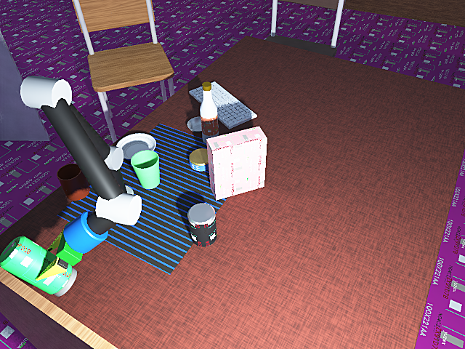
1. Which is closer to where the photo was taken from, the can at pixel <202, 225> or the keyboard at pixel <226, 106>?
The can
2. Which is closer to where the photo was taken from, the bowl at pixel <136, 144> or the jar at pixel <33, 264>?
The jar
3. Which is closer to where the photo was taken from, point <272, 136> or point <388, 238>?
Point <388, 238>
